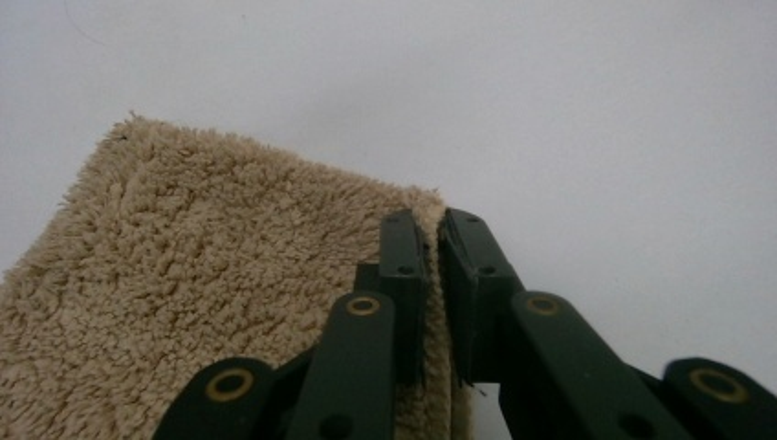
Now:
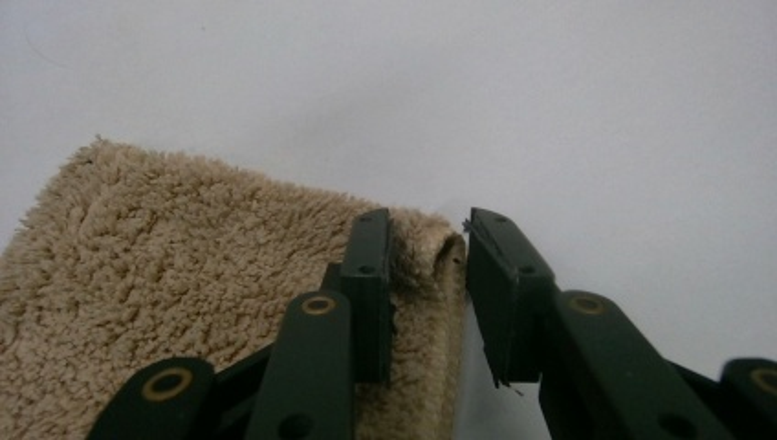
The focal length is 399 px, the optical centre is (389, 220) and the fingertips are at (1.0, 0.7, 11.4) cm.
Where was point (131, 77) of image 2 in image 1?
[168, 59]
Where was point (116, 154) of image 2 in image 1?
[149, 130]
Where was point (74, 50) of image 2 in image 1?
[113, 29]
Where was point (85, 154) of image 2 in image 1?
[119, 130]
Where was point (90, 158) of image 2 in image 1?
[125, 134]
